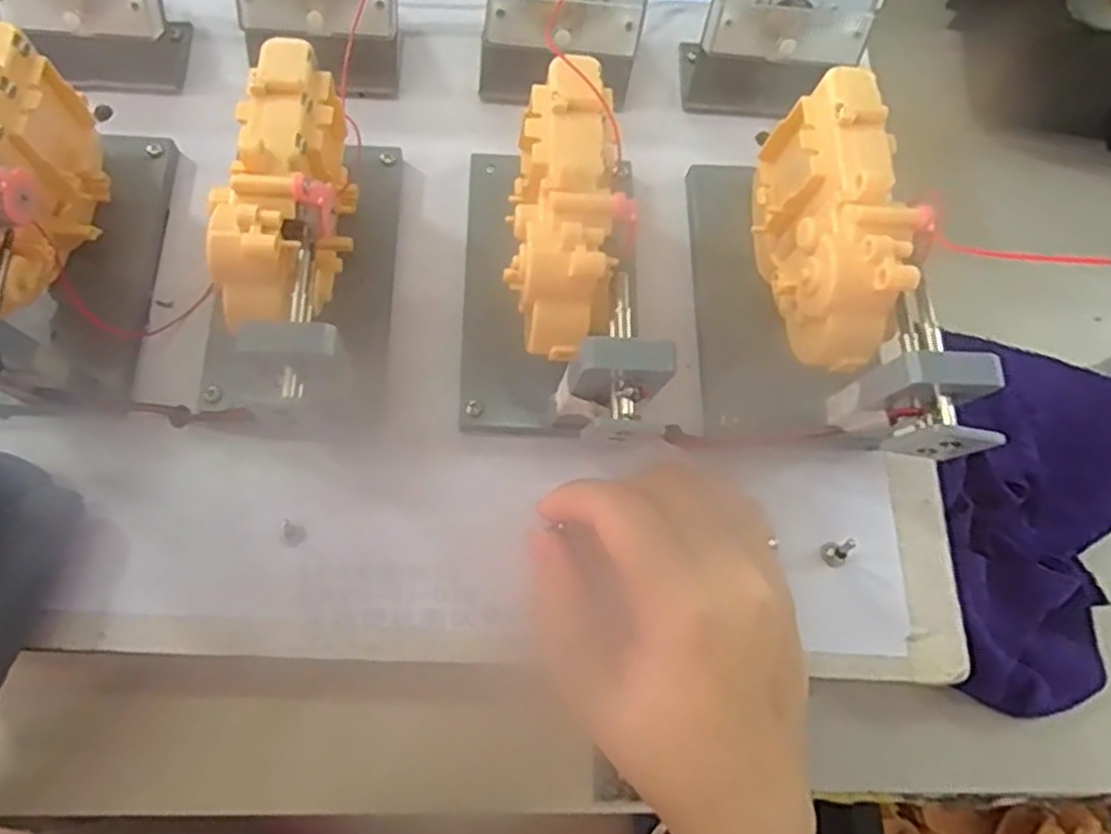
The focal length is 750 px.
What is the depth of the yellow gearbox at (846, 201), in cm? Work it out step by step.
Edges: (792, 108), (880, 347)
True span ≈ 9.0 cm
Span in pixels = √((880 − 792)² + (347 − 108)²) = 255 px
Depth = focal length × true span / span in pixels = 750 × 9.0 / 255 = 26.5 cm
